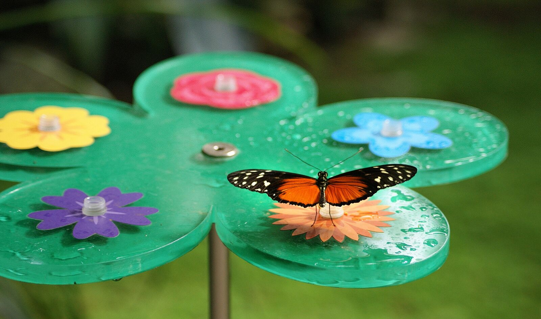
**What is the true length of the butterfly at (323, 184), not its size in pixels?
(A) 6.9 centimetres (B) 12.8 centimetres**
(A) 6.9 centimetres

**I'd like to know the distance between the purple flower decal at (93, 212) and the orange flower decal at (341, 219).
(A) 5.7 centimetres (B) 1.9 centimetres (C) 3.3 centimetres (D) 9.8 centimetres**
(D) 9.8 centimetres

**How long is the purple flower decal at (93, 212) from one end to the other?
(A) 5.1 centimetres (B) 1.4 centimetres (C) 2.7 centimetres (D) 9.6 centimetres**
(A) 5.1 centimetres

